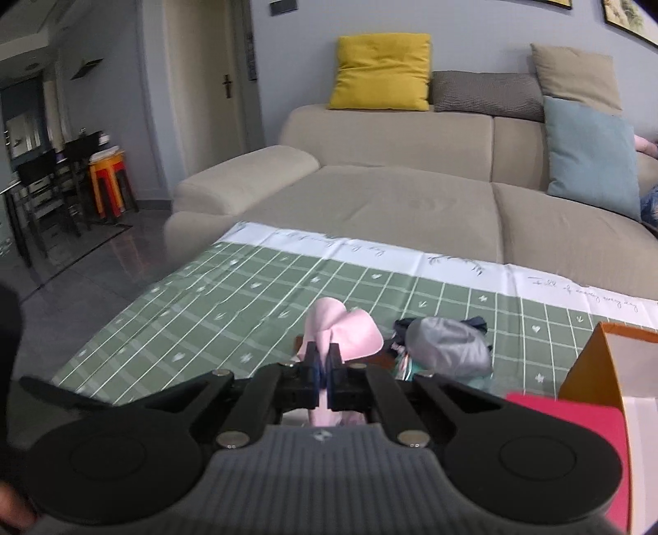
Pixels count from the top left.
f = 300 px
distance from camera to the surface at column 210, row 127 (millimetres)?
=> ~2377 mm.
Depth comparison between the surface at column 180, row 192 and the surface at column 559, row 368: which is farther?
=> The surface at column 180, row 192.
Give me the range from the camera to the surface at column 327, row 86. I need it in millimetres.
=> ~1311 mm.
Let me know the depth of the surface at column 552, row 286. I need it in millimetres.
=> ~447 mm.
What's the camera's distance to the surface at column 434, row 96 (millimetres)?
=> ~1049 mm.
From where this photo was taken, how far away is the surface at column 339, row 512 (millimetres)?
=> ~38 mm.
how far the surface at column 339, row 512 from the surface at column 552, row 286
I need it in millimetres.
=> ~580 mm.
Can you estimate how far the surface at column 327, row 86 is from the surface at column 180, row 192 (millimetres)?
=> ~908 mm.
